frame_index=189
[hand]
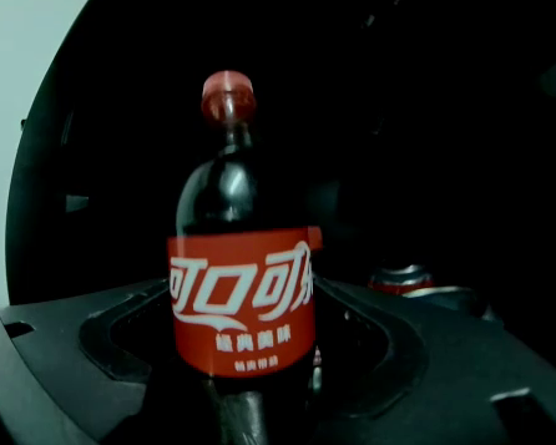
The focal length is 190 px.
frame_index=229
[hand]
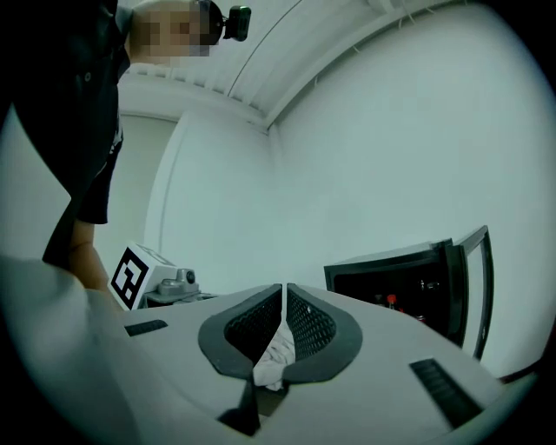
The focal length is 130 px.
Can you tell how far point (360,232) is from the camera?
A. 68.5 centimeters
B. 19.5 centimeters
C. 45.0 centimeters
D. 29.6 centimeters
A
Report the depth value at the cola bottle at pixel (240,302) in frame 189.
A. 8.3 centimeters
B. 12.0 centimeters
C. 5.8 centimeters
C
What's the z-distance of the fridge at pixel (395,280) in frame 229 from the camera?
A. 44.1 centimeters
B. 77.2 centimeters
A
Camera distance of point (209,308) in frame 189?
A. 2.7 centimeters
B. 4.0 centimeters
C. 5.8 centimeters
C
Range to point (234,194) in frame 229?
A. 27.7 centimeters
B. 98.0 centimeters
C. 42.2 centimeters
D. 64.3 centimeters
B
